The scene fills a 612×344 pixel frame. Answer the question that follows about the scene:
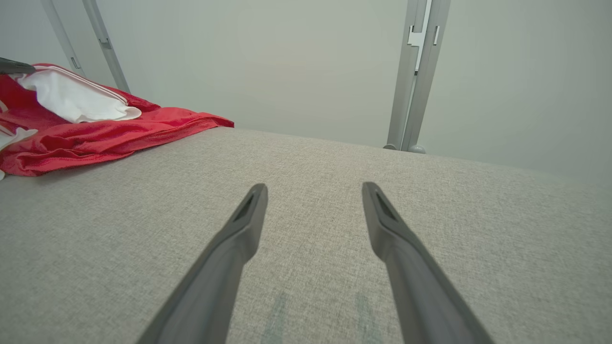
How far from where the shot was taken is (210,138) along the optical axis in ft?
1.189

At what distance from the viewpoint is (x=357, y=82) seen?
0.557m

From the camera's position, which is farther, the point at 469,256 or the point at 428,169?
the point at 428,169

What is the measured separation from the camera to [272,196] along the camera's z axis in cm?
22.5

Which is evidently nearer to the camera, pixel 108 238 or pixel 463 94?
pixel 108 238

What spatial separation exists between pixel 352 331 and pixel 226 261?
3.70 inches

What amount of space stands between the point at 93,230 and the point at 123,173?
0.096m

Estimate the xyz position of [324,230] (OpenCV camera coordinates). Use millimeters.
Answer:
(14, 47, 187)

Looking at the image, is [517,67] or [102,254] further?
[517,67]

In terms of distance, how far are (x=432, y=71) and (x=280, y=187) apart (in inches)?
17.67

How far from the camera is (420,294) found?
0.062 m

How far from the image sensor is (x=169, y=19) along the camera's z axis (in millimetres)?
662

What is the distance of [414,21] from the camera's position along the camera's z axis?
18.06 inches

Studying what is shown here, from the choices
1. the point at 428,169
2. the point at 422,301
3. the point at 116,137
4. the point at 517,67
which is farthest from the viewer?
the point at 517,67

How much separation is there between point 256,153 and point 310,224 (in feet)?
0.498

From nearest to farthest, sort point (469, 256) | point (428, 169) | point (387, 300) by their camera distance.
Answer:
1. point (387, 300)
2. point (469, 256)
3. point (428, 169)

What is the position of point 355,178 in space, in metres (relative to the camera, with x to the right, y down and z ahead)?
(0.051, 0.008, 0.248)

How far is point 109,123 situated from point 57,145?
6.4 cm

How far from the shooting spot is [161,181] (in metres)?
0.256

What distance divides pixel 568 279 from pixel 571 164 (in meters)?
0.505

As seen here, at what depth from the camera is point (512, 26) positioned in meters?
0.406

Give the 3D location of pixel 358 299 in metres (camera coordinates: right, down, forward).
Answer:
(0.031, 0.077, 0.141)

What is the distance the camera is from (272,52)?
59.8 cm
